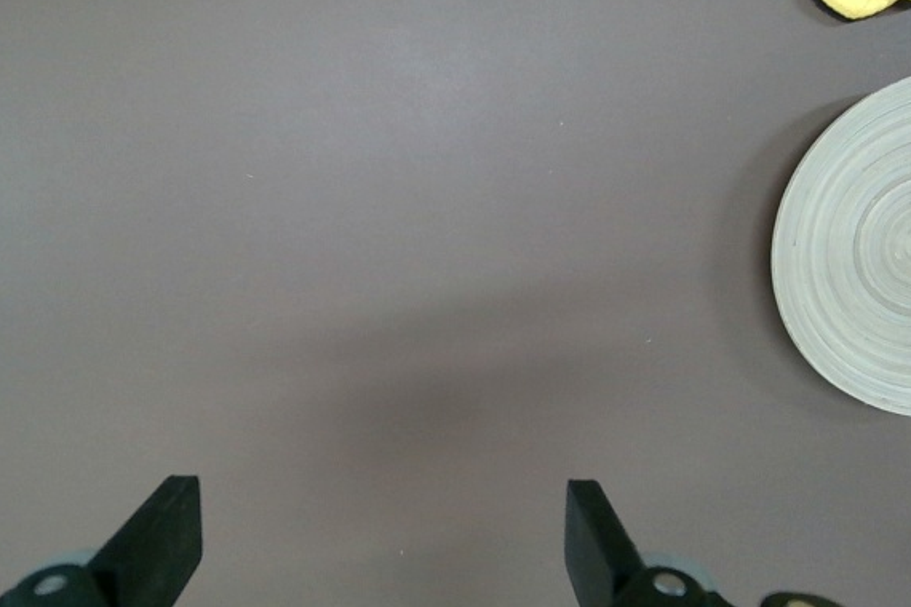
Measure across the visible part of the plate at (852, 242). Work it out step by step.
Physical size ≈ 25.4 cm
Opposite edges: (851, 107), (851, 395)
Apparent size = 395 - 107 = 288 px
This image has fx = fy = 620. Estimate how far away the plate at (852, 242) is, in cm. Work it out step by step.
Depth = focal length × physical size / apparent size = 620 × 25.4 / 288 = 54.7 cm
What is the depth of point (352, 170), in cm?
55.2
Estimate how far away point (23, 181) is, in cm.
56.3
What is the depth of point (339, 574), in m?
0.60
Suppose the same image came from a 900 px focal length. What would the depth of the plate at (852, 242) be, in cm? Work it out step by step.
Depth = focal length × physical size / apparent size = 900 × 25.4 / 288 = 79.4 cm
